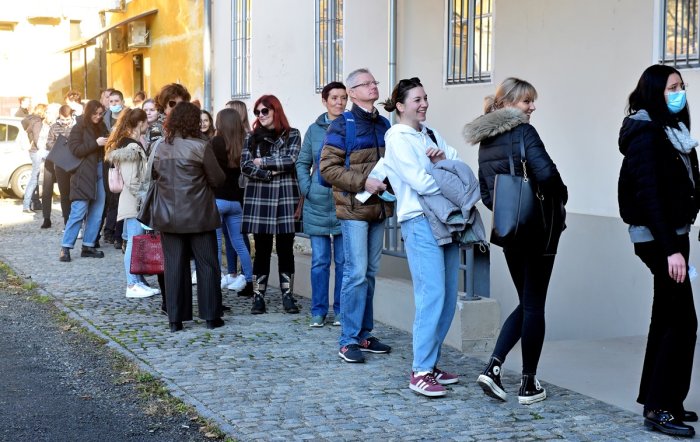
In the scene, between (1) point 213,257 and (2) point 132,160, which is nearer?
(1) point 213,257

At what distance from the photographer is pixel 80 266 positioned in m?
12.0

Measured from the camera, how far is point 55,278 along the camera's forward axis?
11195 mm

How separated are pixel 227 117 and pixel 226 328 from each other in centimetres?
180

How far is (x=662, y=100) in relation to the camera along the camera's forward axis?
17.4 ft

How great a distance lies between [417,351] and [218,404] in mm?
1168

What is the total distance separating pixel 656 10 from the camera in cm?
829

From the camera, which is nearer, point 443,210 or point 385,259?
point 443,210

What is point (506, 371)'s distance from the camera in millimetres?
6879

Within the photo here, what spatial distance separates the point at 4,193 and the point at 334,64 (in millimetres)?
11123

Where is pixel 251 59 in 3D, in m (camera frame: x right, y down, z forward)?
(-1.55, -2.54, 17.23)

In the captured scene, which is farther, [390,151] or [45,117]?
[45,117]

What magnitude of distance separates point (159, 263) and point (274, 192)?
3.55 feet

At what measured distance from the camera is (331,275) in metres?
9.30

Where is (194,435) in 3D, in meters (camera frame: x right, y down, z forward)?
(-0.80, 1.10, 5.61)

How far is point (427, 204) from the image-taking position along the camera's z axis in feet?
20.1

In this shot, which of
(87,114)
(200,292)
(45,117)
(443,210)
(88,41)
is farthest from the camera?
(88,41)

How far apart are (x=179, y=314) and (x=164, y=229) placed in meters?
0.66

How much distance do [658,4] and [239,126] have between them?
346 cm

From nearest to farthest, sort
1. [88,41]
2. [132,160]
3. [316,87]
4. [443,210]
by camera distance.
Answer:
[443,210]
[132,160]
[316,87]
[88,41]

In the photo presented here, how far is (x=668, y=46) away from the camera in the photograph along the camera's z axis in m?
8.26

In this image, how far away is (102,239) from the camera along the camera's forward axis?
1450 centimetres

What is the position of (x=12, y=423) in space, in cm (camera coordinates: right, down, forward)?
(-182, 109, 590)
